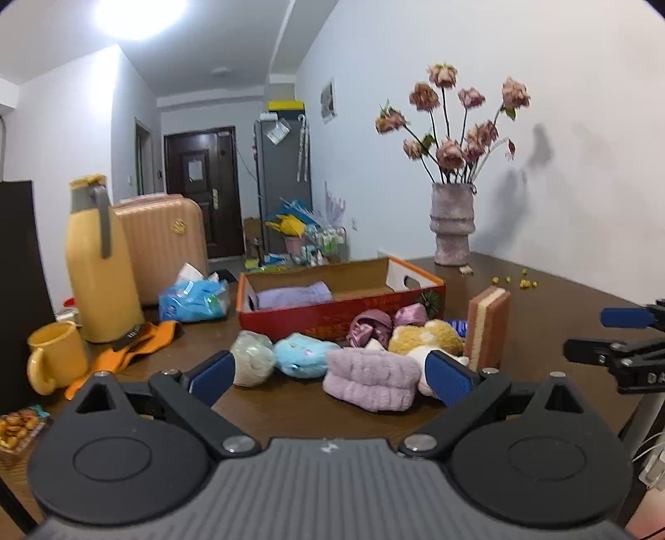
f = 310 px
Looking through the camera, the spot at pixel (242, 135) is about fifteen feet away.
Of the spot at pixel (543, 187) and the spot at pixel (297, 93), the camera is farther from the spot at pixel (297, 93).
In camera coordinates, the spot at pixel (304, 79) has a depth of ten feet.
